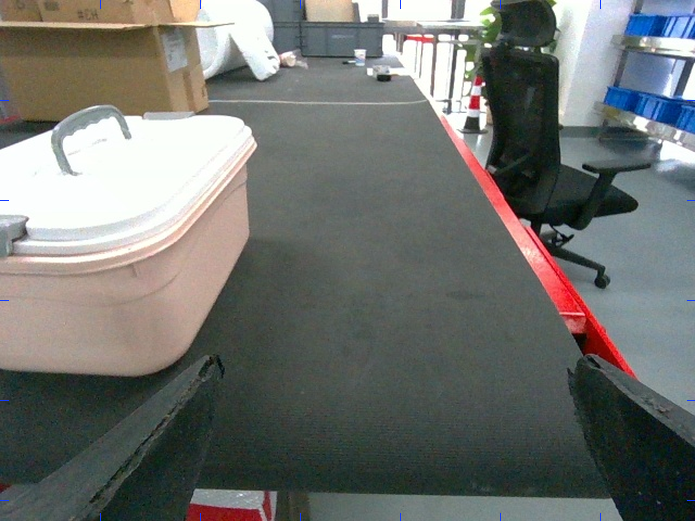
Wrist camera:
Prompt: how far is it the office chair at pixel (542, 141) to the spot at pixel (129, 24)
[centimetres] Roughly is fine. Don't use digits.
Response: one hundred thirty-one centimetres

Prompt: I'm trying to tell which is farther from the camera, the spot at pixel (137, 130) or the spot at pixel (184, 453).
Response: the spot at pixel (137, 130)

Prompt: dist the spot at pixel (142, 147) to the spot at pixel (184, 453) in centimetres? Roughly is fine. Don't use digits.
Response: forty-four centimetres

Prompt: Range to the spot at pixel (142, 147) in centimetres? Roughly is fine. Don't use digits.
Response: forty-five centimetres

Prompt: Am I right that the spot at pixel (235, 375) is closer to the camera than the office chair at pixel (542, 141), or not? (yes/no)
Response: yes

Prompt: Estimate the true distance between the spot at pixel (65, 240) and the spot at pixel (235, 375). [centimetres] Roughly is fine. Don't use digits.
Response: eighteen centimetres

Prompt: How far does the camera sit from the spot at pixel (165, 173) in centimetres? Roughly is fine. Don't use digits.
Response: thirty-eight centimetres

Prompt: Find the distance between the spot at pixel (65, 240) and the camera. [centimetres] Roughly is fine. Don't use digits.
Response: twenty-nine centimetres

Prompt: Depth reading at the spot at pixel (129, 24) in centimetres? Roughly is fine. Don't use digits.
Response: one hundred five centimetres

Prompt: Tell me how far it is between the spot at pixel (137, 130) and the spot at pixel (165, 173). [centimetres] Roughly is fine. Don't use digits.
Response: seventeen centimetres

